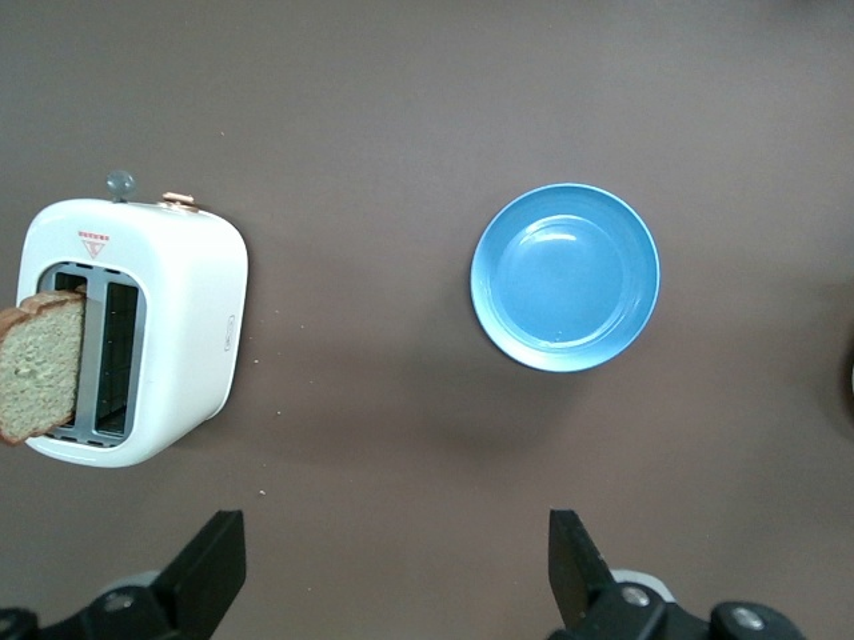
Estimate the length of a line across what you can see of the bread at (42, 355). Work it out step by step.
Physical span ~ 11.1 cm
Edges: (42, 292), (42, 434)
Span in pixels = 434 - 292 = 142 px
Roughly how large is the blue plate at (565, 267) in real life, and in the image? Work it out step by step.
Physical span ~ 19.7 cm
Edges: (471, 278), (659, 278)
Span in pixels = 659 - 471 = 188 px
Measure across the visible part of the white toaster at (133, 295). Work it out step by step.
Physical span ~ 21.5 cm
Edges: (128, 203), (143, 461)
Span in pixels = sqrt((143 - 128)**2 + (461 - 203)**2) = 258 px
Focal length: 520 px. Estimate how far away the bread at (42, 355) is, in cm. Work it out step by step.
Distance from the camera = focal length * physical span / span in pixels = 520 * 11.1 / 142 = 40.6 cm
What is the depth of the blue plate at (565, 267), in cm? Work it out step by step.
Distance from the camera = focal length * physical span / span in pixels = 520 * 19.7 / 188 = 54.5 cm
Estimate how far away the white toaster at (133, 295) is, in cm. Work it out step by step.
Distance from the camera = focal length * physical span / span in pixels = 520 * 21.5 / 258 = 43.3 cm
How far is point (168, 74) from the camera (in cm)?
53.8
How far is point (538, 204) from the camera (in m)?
0.541
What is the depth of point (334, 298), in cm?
57.2
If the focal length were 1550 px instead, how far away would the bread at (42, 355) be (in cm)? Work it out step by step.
Distance from the camera = focal length * physical span / span in pixels = 1550 * 11.1 / 142 = 121.2 cm
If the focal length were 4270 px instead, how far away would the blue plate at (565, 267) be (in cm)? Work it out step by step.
Distance from the camera = focal length * physical span / span in pixels = 4270 * 19.7 / 188 = 447.4 cm
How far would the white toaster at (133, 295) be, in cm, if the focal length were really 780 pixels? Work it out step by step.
Distance from the camera = focal length * physical span / span in pixels = 780 * 21.5 / 258 = 65.0 cm
